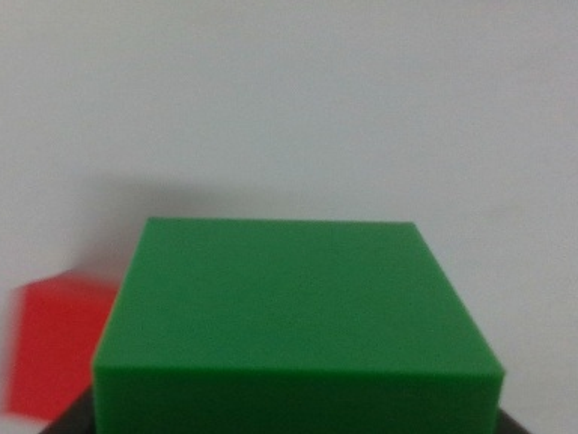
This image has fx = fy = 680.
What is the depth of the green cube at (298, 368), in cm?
9.4
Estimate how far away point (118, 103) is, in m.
0.292
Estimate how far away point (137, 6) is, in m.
0.289
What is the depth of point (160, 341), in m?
0.097
